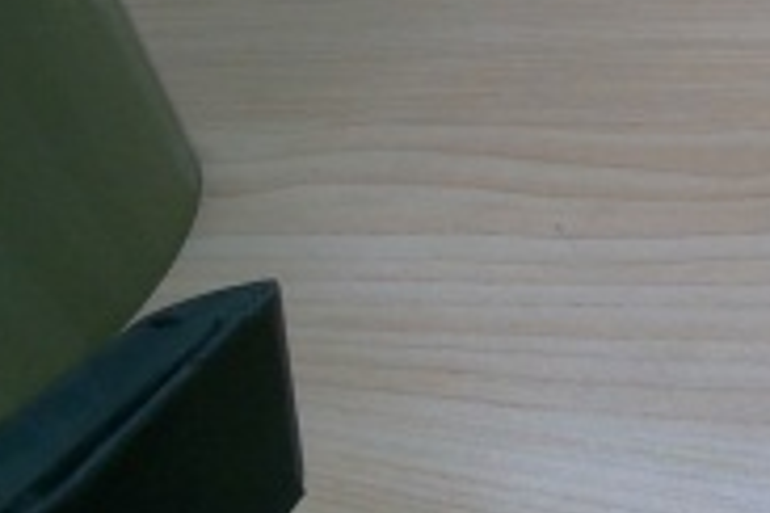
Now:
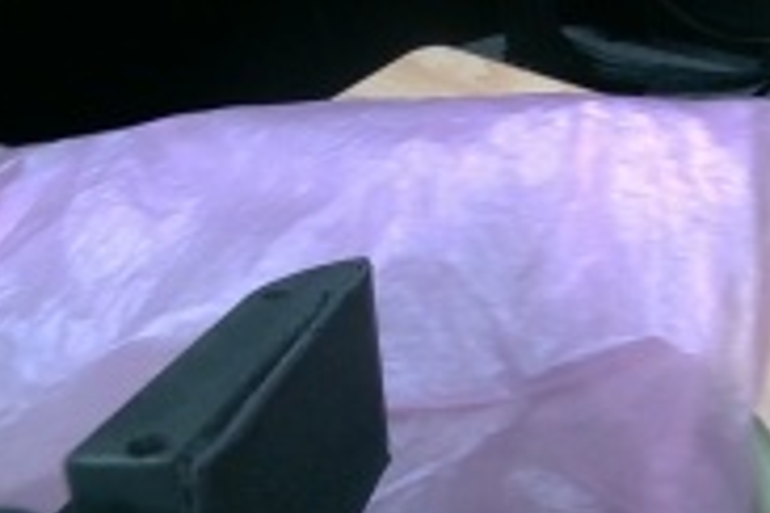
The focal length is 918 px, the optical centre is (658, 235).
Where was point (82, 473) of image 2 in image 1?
on the gripper
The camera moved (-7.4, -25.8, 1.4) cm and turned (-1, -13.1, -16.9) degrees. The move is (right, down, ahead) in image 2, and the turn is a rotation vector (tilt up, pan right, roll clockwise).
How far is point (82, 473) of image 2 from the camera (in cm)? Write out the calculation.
In image 1: it moves with the camera, so can't triangulate
Depth by eye ≈ 6.0 cm
